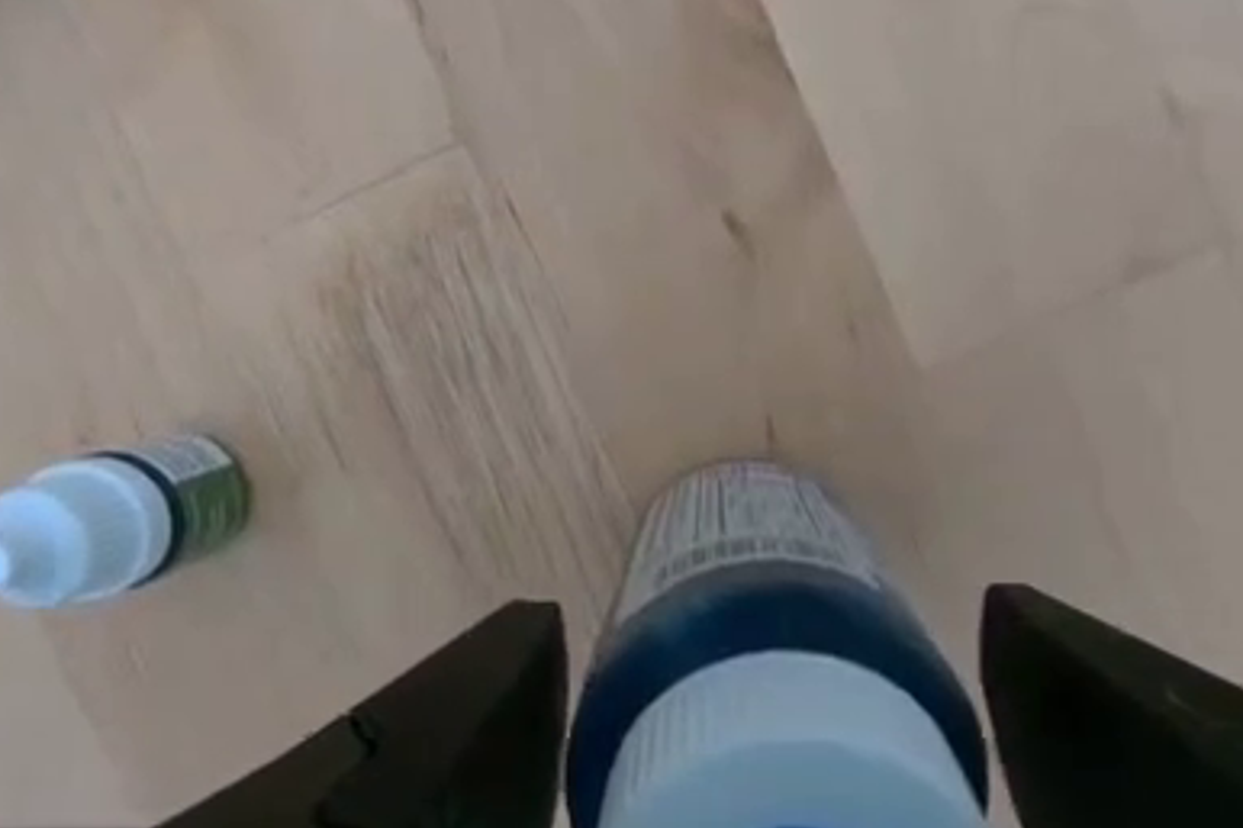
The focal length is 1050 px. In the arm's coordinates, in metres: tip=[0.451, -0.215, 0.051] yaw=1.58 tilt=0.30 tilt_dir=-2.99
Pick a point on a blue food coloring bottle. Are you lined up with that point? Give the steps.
Blue food coloring bottle: at (768, 707)
Where the gripper would land: (771, 621)
Error right in the picture ≈ -0.002 m
Error up in the picture ≈ 0.003 m
Picture right, in the arm's axes = (cos(yaw), sin(yaw)) = (cos(1.58), sin(1.58)) = (-0.009, 1.000)
Picture up, in the arm's axes = (-sin(yaw), cos(yaw)) = (-1.000, -0.009)
Move = error right × picture right + error up × picture up = -0.002 × (-0.009, 1.000) + 0.003 × (-1.000, -0.009) = (-0.003, -0.002) m
Target = tip + move = (0.451, -0.215) + (-0.003, -0.002) = (0.448, -0.217) m
Distance to move = √((-0.003)² + (-0.002)²) = 0.004 m
Lined up (within 0.02 m)? 0.004 < 0.02, so yes
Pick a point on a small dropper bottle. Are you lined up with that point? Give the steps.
Small dropper bottle: at (104, 520)
Where the gripper would land: (771, 621)
Error right in the picture ≈ -0.082 m
Error up in the picture ≈ 0.008 m
Picture right, in the arm's axes = (cos(yaw), sin(yaw)) = (cos(1.58), sin(1.58)) = (-0.009, 1.000)
Picture up, in the arm's axes = (-sin(yaw), cos(yaw)) = (-1.000, -0.009)
Move = error right × picture right + error up × picture up = -0.082 × (-0.009, 1.000) + 0.008 × (-1.000, -0.009) = (-0.007, -0.082) m
Target = tip + move = (0.451, -0.215) + (-0.007, -0.082) = (0.444, -0.297) m
Distance to move = √((-0.007)² + (-0.082)²) = 0.082 m
Lined up (within 0.02 m)? 0.082 ≥ 0.02, so no
